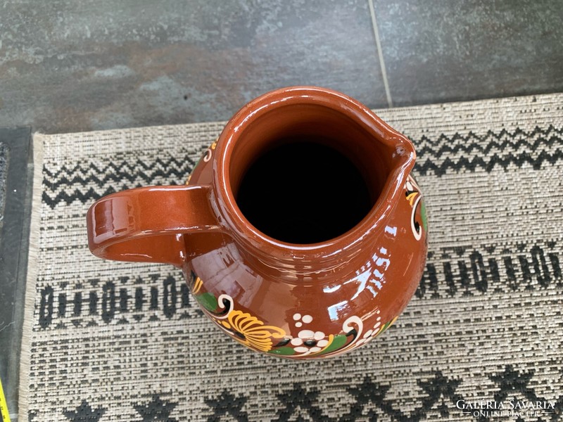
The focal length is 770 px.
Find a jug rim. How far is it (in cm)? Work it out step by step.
Location: (332, 245)
Edge pixels: (218, 214), (409, 141)
Size in the image = √((409 − 218)² + (214 − 141)²) = 204 px
Actual size ≈ 12.5 cm
Distance = focal length × actual size / size in the image = 770 × 12.5 / 204 = 47.2 cm
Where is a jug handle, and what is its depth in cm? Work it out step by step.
Location: (148, 223)
Edge pixels: (88, 234), (212, 212)
Size in the image = √((212 − 88)² + (234 − 212)²) = 126 px
Actual size ≈ 7.9 cm
Distance = focal length × actual size / size in the image = 770 × 7.9 / 126 = 48.3 cm
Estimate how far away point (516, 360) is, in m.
0.71
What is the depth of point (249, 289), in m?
0.54
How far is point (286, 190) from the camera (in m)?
0.59
